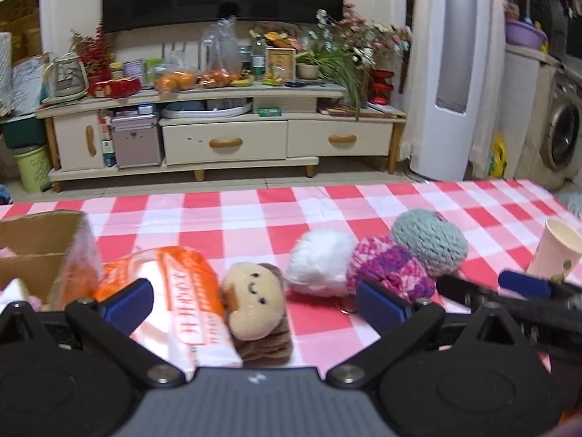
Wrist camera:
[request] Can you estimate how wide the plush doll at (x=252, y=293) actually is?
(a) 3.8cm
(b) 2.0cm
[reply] (a) 3.8cm
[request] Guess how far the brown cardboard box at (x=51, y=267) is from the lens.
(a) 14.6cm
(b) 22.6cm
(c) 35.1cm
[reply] (b) 22.6cm
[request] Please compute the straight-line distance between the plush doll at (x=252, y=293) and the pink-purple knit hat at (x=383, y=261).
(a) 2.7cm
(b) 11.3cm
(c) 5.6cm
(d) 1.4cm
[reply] (b) 11.3cm
